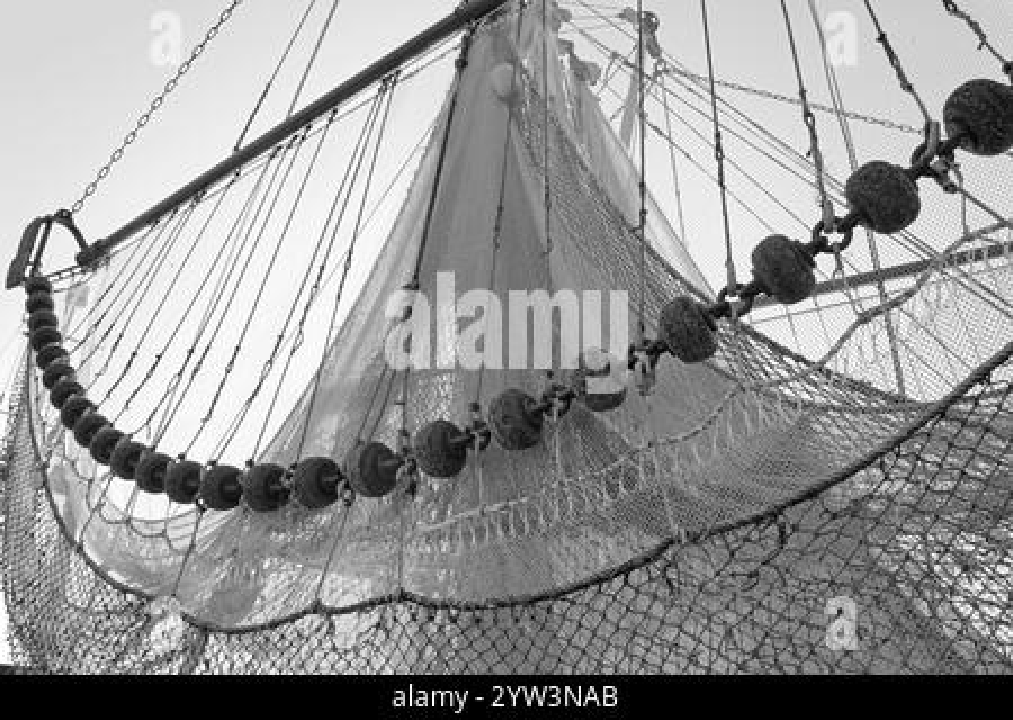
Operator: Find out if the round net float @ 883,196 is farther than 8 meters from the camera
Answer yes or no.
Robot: no
